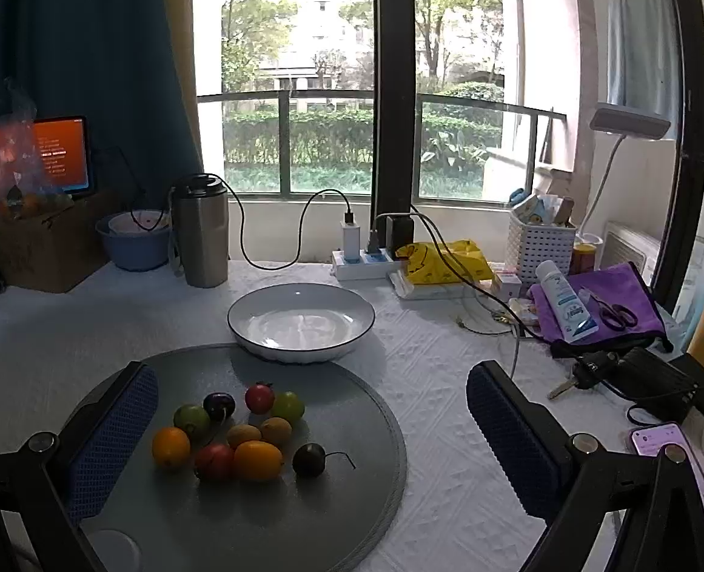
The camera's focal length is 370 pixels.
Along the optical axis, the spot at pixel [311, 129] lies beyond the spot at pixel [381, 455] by 67 inches.
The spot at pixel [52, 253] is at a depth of 17 inches.
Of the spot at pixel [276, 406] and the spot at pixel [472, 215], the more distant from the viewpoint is the spot at pixel [472, 215].
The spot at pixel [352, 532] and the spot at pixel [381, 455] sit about 3 inches from each other.
